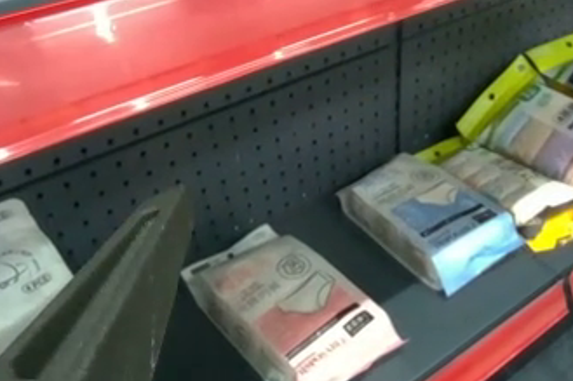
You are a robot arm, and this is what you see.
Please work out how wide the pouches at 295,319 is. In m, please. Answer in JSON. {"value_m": 0.120}
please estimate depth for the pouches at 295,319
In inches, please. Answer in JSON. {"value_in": 20.6}
